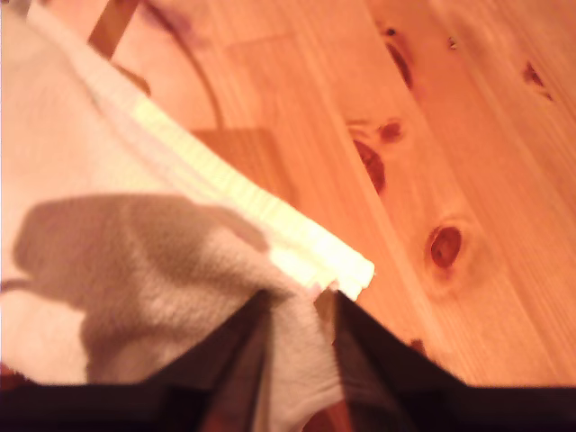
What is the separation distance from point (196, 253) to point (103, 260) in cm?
3.2

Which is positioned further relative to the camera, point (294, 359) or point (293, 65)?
point (293, 65)

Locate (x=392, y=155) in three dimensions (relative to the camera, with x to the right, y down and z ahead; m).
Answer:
(0.054, -0.033, 0.223)

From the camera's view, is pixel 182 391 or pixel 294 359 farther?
pixel 294 359

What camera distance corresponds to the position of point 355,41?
0.243 m

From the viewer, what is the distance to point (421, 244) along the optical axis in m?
0.210

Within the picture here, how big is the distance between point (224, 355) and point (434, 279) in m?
0.144

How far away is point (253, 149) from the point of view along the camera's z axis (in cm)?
20.7

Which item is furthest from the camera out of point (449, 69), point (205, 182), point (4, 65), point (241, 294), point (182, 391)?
point (449, 69)

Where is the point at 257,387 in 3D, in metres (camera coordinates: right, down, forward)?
(-0.010, 0.047, 0.113)

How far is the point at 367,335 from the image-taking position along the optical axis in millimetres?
99

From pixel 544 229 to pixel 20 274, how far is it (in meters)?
0.247

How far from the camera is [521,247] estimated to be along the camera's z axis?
0.220 metres

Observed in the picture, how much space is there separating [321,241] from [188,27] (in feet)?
0.450

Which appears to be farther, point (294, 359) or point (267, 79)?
point (267, 79)

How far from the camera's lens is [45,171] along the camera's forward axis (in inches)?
5.75

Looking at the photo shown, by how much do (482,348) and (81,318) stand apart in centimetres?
17.5

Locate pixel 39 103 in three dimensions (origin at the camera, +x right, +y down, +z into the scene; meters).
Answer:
(-0.095, -0.042, 0.153)

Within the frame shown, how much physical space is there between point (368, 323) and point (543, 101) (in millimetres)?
228

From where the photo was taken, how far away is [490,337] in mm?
200

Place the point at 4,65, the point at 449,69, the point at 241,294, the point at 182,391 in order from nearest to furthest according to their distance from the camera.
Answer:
the point at 182,391, the point at 241,294, the point at 4,65, the point at 449,69

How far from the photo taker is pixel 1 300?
0.136 m

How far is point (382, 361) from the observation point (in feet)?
0.285
